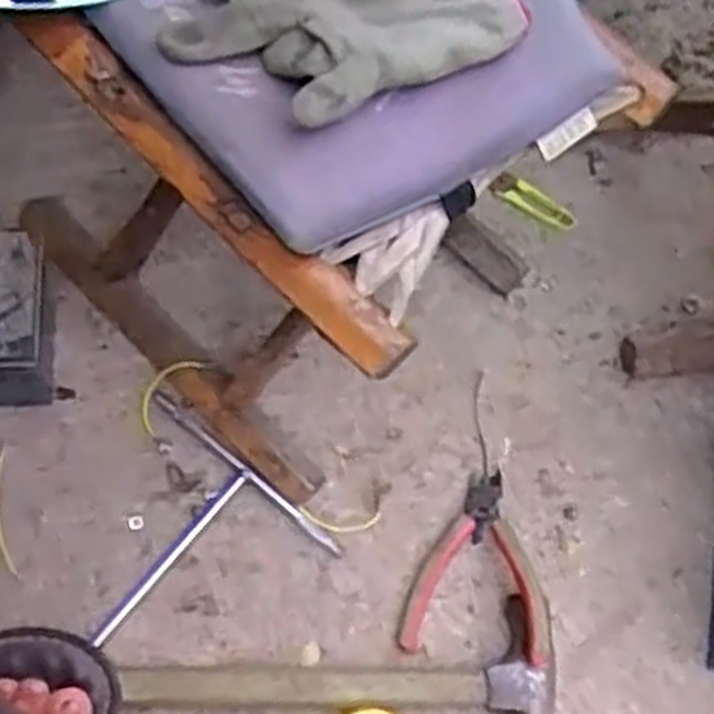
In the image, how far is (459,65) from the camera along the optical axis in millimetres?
533

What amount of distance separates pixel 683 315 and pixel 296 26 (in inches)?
18.16

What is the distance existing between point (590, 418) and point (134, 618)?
1.221 feet

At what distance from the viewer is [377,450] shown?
770mm

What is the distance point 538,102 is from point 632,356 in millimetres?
301

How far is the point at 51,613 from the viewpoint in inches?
27.20

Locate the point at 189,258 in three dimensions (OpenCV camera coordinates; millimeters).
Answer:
(-133, -78, 804)

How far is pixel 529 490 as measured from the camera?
2.496 ft

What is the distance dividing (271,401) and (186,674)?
209mm

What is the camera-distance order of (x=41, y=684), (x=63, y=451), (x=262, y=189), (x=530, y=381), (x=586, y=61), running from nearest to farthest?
(x=262, y=189), (x=586, y=61), (x=41, y=684), (x=63, y=451), (x=530, y=381)

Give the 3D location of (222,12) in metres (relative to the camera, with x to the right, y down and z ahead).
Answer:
(-0.068, -0.174, 0.514)

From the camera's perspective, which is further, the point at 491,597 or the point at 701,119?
the point at 701,119

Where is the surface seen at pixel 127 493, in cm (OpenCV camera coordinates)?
(-16.5, 9.8, 72.8)

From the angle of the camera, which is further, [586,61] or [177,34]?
[586,61]

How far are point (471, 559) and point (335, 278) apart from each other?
312mm

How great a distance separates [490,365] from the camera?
81.2 centimetres

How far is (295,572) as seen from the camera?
2.405 feet

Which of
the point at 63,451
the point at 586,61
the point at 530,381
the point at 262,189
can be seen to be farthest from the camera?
the point at 530,381

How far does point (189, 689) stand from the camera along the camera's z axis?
2.228ft

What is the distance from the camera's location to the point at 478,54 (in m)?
0.535

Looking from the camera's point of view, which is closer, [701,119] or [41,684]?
[41,684]

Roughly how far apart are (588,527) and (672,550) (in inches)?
2.47

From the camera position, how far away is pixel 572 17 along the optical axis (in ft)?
1.841
